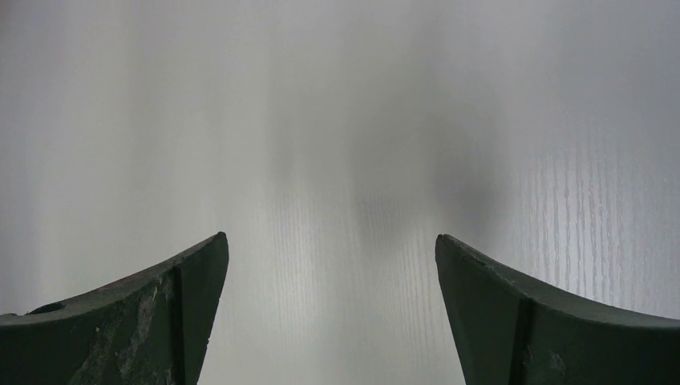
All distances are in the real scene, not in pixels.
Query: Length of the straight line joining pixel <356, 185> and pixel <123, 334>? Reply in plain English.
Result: The estimated distance from pixel <123, 334> to pixel <356, 185> is 7.0 inches.
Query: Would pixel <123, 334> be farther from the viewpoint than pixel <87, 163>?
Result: No
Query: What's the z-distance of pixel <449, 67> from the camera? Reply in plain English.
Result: The camera's distance to pixel <449, 67> comes out to 8.3 inches.
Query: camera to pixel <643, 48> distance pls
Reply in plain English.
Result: From the lens, pixel <643, 48> is about 6.9 inches away.
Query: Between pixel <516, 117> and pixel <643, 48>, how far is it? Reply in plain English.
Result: A straight line from pixel <643, 48> to pixel <516, 117> would be 2.6 inches long.
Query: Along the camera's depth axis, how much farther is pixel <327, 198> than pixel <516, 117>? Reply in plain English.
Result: Subtracting the depth of pixel <516, 117> from that of pixel <327, 198> gives 2.0 inches.
